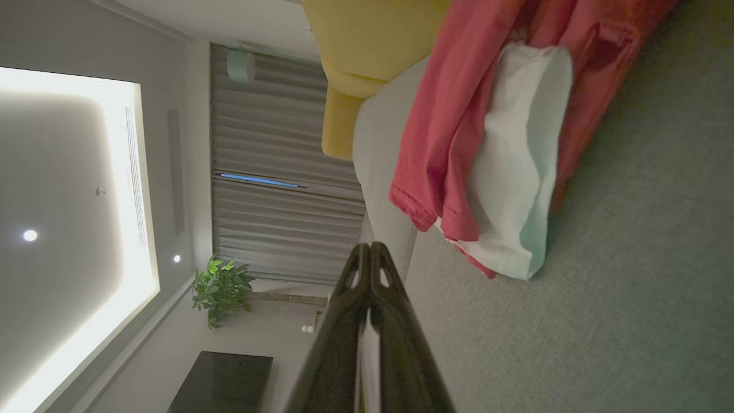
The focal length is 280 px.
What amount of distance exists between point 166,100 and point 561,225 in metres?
3.792

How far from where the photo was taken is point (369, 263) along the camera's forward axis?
0.299 ft

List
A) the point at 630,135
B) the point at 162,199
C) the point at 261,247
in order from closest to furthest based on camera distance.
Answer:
the point at 630,135 < the point at 162,199 < the point at 261,247

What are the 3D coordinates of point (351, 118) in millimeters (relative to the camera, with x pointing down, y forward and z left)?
(-1035, 2632, 148)

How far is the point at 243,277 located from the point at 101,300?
1.276 m

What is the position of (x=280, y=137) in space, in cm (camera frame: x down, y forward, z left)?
(-113.8, 351.0, 108.4)

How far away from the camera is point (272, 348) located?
302.9 cm

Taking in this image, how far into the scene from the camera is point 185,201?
11.532ft

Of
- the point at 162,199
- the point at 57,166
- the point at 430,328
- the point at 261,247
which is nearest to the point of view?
the point at 430,328

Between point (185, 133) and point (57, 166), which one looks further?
point (185, 133)

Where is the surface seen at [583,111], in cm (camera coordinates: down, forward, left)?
(-5.3, 12.4, -9.7)

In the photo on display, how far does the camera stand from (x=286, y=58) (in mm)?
3215

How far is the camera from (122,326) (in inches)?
100.59

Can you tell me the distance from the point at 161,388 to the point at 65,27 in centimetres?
279.9

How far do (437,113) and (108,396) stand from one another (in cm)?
333.5

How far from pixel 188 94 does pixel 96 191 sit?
1.646 metres

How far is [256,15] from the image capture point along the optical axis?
1.775m

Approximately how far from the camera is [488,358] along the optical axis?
0.646 ft

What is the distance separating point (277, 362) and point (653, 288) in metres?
3.227

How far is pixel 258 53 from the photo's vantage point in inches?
124.77

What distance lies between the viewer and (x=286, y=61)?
10.576 feet

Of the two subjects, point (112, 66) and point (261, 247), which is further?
point (261, 247)
